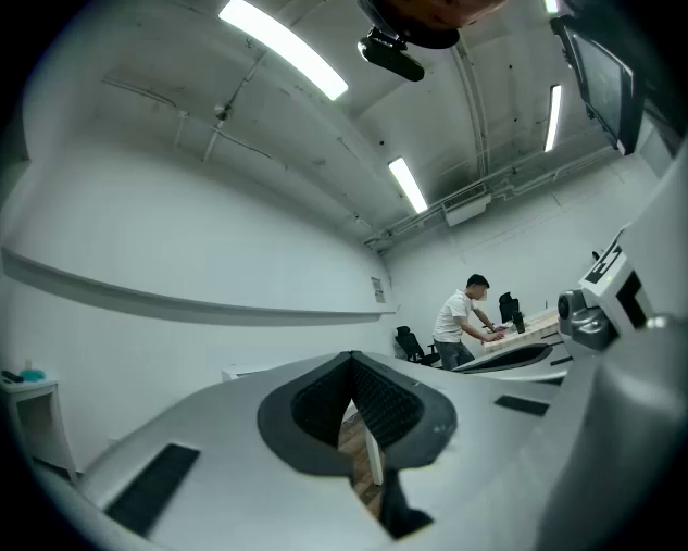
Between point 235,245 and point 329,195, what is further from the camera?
point 329,195

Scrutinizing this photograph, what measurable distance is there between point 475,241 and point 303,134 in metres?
3.460

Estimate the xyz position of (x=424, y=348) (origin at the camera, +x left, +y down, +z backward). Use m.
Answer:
(-1.644, 1.500, -3.002)

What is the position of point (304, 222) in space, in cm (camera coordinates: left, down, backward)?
(57.0, -77.6, -229.2)

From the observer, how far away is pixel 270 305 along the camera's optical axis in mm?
1472

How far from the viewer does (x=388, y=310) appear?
129.13 inches

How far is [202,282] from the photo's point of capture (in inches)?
42.36

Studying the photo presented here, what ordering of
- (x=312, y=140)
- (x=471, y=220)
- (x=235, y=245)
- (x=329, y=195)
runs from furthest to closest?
(x=471, y=220) > (x=329, y=195) > (x=312, y=140) > (x=235, y=245)

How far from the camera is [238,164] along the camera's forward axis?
1.551m

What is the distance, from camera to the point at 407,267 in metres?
3.582

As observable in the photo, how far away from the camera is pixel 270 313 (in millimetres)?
1586

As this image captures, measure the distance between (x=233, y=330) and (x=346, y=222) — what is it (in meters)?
2.404

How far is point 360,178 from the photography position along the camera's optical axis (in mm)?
2261

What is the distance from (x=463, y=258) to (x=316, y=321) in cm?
300.4

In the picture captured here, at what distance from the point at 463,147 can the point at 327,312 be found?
3.183 m

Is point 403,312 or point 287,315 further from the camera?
point 403,312

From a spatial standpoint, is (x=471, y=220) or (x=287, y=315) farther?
(x=471, y=220)

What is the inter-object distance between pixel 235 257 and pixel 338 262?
1.510m

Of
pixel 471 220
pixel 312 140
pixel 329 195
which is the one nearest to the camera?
pixel 312 140

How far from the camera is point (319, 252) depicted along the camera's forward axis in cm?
228.9

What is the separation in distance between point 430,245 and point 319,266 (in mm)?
2572

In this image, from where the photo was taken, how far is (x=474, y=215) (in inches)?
104.36

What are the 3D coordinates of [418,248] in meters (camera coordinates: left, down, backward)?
(-1.694, -0.617, -3.486)
